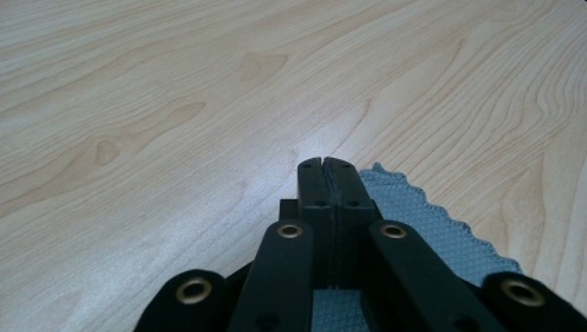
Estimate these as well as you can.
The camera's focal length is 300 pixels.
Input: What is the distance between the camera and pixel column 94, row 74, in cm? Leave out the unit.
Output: 18.0
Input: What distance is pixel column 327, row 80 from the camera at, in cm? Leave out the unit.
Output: 19.9
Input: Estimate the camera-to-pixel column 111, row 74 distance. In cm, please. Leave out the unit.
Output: 18.2
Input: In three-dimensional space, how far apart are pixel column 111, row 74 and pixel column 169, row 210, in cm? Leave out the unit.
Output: 10.1
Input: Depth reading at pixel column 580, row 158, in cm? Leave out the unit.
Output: 18.8
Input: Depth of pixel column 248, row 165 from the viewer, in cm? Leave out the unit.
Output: 16.1
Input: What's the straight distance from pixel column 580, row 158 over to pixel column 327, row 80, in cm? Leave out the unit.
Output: 16.7
